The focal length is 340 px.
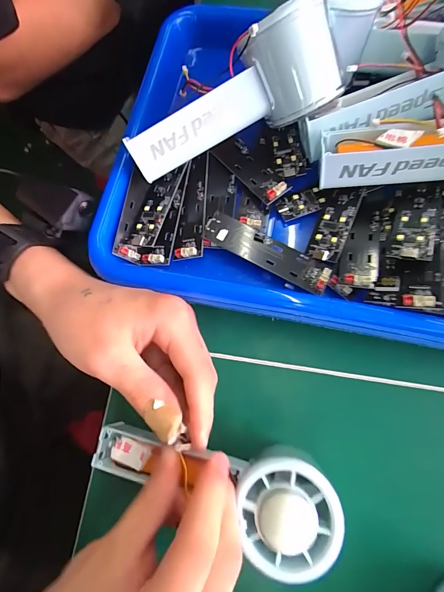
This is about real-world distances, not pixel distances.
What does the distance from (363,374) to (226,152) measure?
8.04 inches

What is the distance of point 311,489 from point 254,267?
0.14 meters

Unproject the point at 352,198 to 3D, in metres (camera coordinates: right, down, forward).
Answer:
(0.092, -0.069, 0.237)

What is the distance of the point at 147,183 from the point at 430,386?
255 millimetres

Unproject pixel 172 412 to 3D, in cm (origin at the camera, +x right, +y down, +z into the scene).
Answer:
(-2.6, 6.2, 17.9)

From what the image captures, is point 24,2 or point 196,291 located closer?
point 196,291

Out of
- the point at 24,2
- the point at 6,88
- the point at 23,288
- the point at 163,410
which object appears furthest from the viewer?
the point at 6,88

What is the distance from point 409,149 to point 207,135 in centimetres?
12.8

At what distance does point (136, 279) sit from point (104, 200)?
6.5 cm

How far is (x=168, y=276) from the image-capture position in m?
0.22

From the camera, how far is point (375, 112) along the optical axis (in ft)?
0.74

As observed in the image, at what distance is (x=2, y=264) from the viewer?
0.23m

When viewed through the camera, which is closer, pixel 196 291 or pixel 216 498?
pixel 216 498

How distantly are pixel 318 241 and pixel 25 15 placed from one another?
0.33 meters

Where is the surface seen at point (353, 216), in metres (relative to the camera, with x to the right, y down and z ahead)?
(0.091, -0.055, 0.234)

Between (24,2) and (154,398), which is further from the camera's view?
(24,2)

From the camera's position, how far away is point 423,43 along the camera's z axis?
23.9 cm

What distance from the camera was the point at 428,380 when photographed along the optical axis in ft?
0.81

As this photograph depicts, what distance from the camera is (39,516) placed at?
29.9 centimetres

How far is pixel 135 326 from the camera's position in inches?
7.60

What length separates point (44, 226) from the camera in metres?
0.24

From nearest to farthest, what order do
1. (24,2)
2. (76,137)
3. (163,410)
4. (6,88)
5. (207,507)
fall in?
(207,507)
(163,410)
(24,2)
(6,88)
(76,137)

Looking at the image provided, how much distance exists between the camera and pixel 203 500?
157 mm
